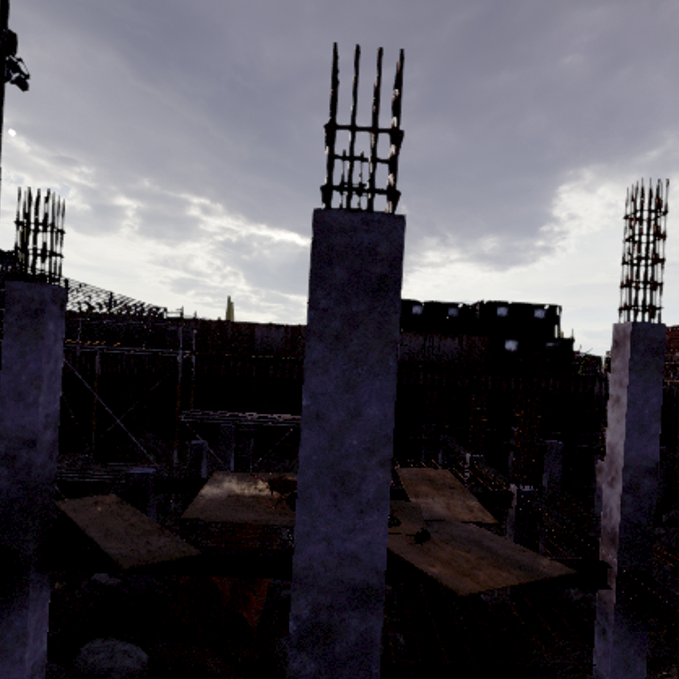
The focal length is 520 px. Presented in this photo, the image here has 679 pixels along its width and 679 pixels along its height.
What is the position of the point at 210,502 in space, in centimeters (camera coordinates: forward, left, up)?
(1123, 275, -353)

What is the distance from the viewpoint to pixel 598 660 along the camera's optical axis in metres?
8.48

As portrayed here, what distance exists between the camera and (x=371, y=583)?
3.30 meters

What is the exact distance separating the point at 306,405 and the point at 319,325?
0.52m

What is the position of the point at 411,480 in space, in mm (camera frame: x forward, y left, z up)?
(14262, -2053, -3942)

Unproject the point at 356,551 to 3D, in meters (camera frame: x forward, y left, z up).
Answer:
(3.31, -0.12, -1.38)

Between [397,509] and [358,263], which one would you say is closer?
[358,263]

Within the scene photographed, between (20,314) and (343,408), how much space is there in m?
7.13

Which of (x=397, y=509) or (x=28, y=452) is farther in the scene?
(x=397, y=509)

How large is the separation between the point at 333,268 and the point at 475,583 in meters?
6.06

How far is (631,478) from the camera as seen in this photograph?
8.23 m

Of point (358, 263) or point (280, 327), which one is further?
point (280, 327)

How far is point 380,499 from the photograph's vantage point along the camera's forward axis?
3323 mm

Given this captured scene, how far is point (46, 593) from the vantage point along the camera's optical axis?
8700 millimetres

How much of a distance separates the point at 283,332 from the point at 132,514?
25.7 metres

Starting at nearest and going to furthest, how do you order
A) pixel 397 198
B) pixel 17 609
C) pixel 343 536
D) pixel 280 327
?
pixel 343 536, pixel 397 198, pixel 17 609, pixel 280 327

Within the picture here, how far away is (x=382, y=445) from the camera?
11.0 ft

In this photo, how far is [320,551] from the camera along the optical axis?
3.31 metres

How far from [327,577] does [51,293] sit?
7280 millimetres

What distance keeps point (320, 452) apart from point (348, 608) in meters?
1.03

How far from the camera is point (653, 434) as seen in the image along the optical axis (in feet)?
27.1

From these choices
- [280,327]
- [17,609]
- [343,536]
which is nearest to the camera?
[343,536]

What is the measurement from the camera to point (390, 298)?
11.1 feet
